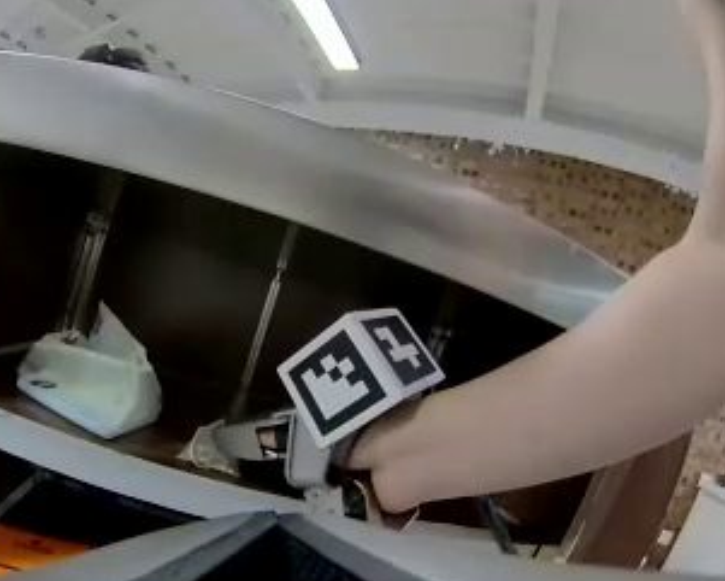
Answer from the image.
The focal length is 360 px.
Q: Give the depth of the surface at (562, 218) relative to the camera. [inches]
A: Looks like 89 in.
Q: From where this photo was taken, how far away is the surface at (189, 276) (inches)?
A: Approximately 24 in.
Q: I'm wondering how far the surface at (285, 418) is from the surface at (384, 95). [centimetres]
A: I get 293 cm.
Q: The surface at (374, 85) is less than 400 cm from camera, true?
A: yes
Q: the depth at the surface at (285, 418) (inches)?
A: I'd estimate 10 in.
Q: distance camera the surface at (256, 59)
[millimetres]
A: It's 2611 mm away.
